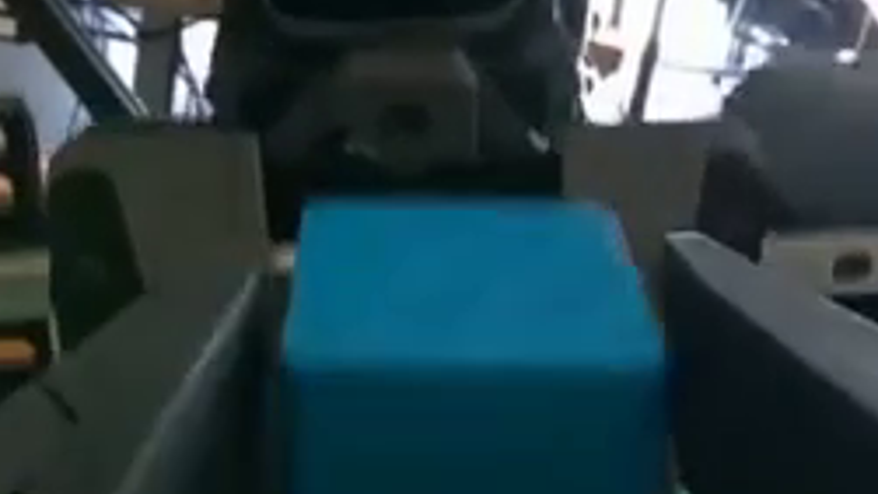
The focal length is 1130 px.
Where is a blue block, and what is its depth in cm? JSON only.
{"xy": [473, 345], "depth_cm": 9.5}
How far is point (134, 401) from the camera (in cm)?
7.1
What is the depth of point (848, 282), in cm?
17.0
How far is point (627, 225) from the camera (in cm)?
15.3
